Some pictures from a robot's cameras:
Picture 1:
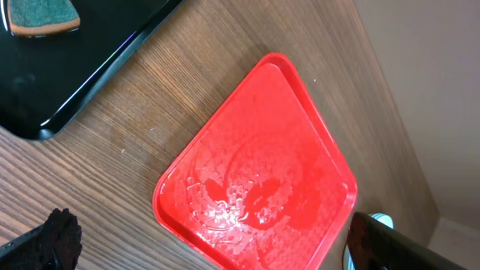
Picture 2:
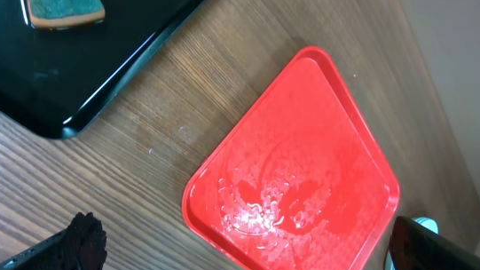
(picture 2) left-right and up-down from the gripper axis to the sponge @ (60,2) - left 14.7 centimetres and up 6.4 centimetres
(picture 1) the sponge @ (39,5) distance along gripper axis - 17.7 centimetres
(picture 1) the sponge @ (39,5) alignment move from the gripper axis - left 14.6 centimetres and up 6.8 centimetres
